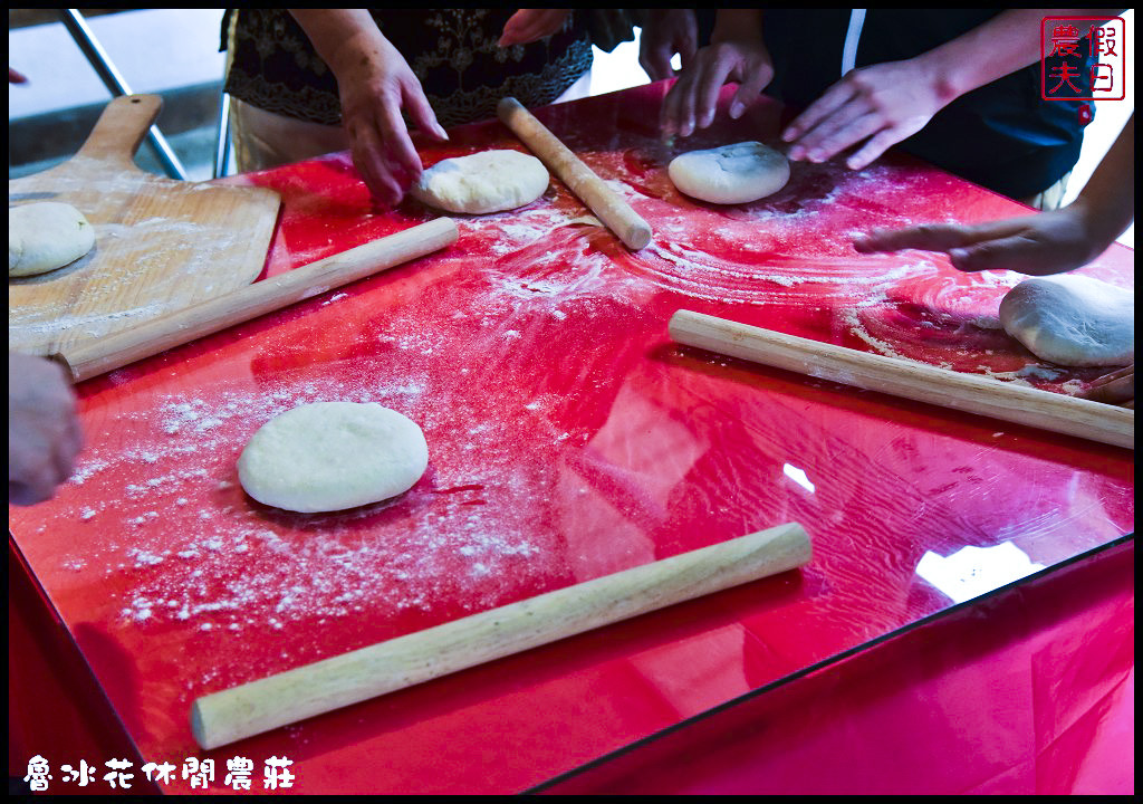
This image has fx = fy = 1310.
Q1. So how long's the wooden rolling pin at (492, 637) (cm)?
A1. about 28.9 cm

Q2. Need to know how long the dough ball at (332, 457) is before moving on. (Unit: cm)
A2. about 9.9 cm

Q3. Could you check which is nearer to the camera, the dough ball at (332, 457) or the wooden rolling pin at (492, 637)?
A3. the wooden rolling pin

